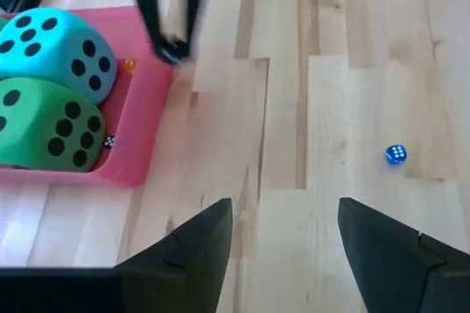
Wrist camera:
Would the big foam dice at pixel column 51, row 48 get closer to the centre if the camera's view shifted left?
Yes

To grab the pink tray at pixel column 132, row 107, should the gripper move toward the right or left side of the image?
Left

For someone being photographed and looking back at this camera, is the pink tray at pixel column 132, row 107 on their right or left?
Right

